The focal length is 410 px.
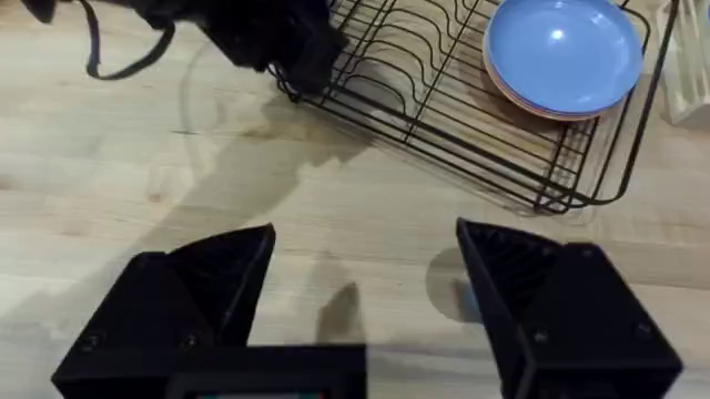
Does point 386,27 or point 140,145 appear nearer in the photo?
point 140,145

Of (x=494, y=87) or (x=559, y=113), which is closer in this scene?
(x=559, y=113)

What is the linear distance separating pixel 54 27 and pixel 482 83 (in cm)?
56.8

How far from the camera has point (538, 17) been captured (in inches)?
19.73

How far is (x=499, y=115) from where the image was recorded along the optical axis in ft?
1.63

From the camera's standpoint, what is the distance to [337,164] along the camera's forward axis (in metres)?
0.47

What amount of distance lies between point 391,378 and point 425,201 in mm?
189

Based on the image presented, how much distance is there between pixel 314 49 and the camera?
0.30m

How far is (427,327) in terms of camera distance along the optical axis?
1.354 ft

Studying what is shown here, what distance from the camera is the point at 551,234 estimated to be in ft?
1.47

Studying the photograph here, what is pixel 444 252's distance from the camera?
44.0cm

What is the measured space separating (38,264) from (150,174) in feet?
0.47

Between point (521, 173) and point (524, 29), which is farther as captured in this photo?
point (524, 29)

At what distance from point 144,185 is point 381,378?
33.4cm

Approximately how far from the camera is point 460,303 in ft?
1.38

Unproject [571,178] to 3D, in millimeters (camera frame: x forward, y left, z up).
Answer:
(467, -244, 17)

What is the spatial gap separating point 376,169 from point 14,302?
0.40 m

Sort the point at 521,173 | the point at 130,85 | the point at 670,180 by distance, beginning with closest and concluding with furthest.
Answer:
the point at 521,173 → the point at 670,180 → the point at 130,85

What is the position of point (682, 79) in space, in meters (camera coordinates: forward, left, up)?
(0.494, -0.394, 0.140)

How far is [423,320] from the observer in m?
0.41

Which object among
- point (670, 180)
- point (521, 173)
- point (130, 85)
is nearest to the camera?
point (521, 173)

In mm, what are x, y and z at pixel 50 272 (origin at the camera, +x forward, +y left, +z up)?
(428, 327, -83)

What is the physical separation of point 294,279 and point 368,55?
0.979ft
